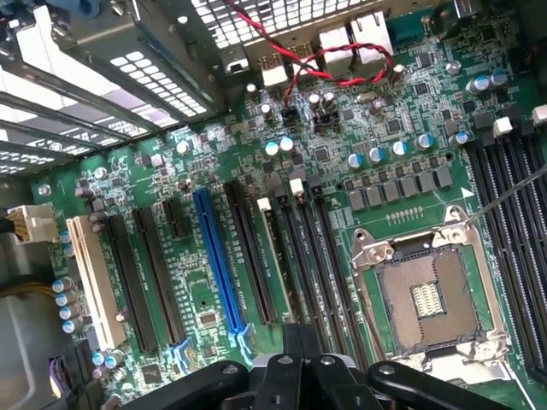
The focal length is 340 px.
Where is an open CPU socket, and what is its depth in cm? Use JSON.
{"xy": [423, 295], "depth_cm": 20.2}
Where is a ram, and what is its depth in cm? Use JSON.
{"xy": [275, 257], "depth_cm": 20.2}
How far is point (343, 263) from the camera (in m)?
0.207
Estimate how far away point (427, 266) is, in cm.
20.0
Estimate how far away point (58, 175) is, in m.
0.225
